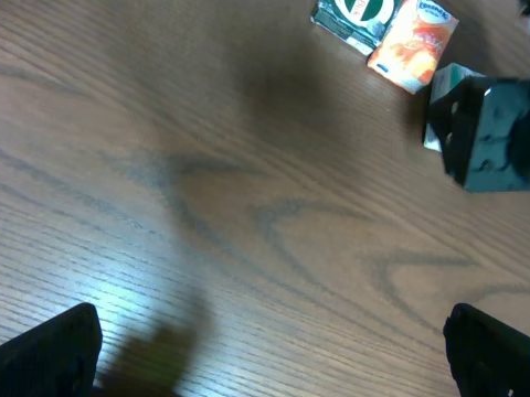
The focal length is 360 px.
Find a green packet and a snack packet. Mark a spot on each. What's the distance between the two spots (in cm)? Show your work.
Green packet: pixel (357, 20), depth ≈ 29.2 cm
Snack packet: pixel (405, 56), depth ≈ 29.7 cm
Difference in the image plane ≈ 5.0 cm
Depth difference = 29.7 - 29.2 = 0.5 cm
Distance = sqrt(difference in the image plane^2 + depth difference^2) = sqrt(5.0^2 + 0.5^2) = 5.0 cm
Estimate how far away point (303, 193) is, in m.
0.30
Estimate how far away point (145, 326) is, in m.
0.26
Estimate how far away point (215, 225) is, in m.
0.28
